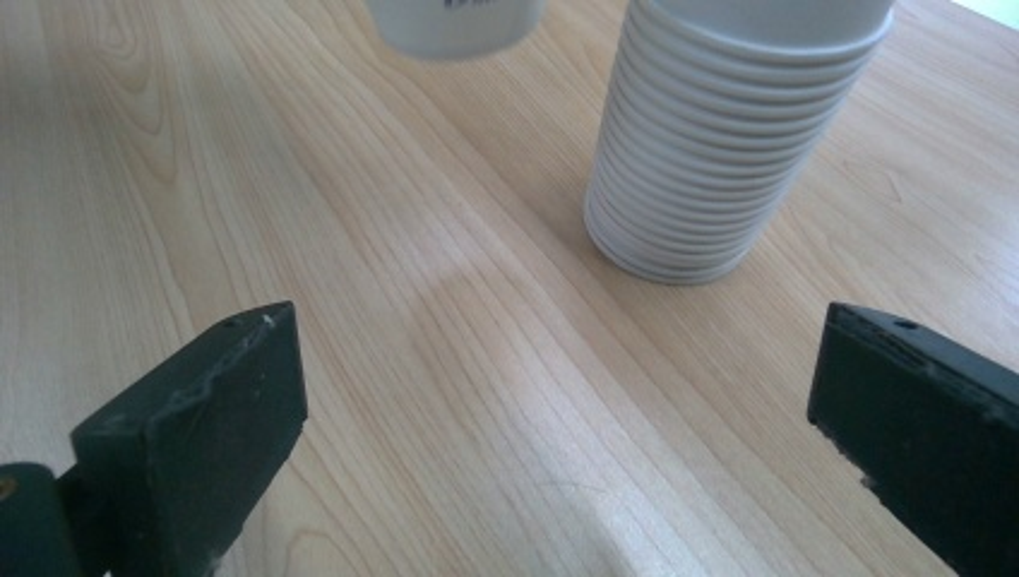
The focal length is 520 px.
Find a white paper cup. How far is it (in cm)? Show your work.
Pixel: (433, 30)
Edge pixels: (378, 30), (529, 30)
Size in pixels = 529 − 378 = 151 px
Physical size ≈ 4.4 cm
Depth = focal length × physical size ÷ size in pixels = 520 × 4.4 ÷ 151 = 15.2 cm
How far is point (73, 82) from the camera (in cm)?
27.6
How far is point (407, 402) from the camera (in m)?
0.177
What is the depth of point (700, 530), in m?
0.157
